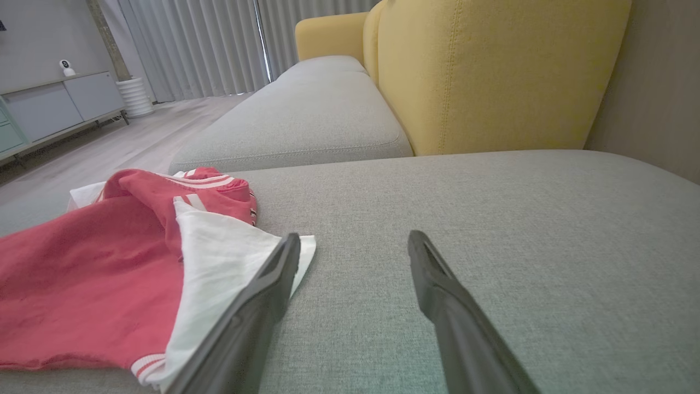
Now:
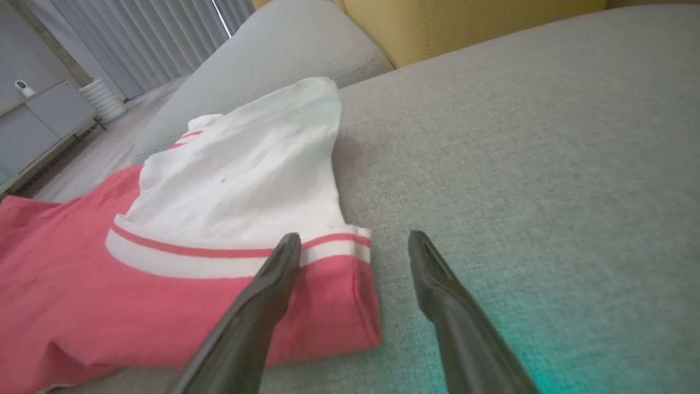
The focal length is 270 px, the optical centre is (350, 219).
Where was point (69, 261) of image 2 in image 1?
[150, 244]
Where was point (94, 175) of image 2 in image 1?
[106, 163]
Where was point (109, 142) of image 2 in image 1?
[128, 136]
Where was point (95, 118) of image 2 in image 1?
[122, 111]
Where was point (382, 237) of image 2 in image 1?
[398, 279]
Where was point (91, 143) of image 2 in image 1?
[110, 132]
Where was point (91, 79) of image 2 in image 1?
[130, 76]
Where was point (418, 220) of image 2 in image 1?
hidden
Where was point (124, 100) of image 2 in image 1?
[154, 102]
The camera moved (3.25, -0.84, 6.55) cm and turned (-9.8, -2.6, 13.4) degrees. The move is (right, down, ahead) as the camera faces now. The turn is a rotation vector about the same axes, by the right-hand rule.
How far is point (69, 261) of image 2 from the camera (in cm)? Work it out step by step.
Same point in image 1: (150, 244)
Lens distortion: too large to triangulate
Depth ~ 17.4 cm
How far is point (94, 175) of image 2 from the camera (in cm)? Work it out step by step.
Same point in image 1: (106, 163)
Lens distortion: too large to triangulate
Depth ~ 162.7 cm
